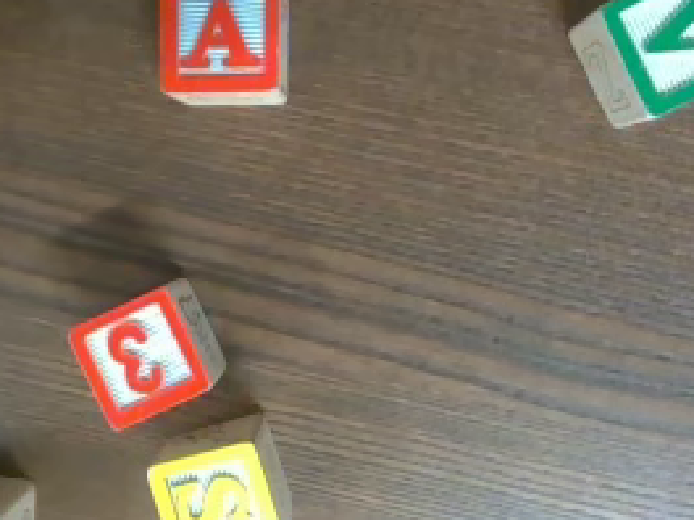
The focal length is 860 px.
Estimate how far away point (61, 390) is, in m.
0.261
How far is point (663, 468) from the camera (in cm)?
24.1
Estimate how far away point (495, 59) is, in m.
0.237
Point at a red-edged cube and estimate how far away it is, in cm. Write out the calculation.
Pixel: (148, 350)
Opposite edges: (127, 306), (173, 406)
Size in pixels = sqrt((173 - 127)^2 + (406 - 306)^2) = 110 px
Real size ≈ 2.9 cm
Depth = focal length * real size / size in pixels = 860 * 2.9 / 110 = 22.7 cm
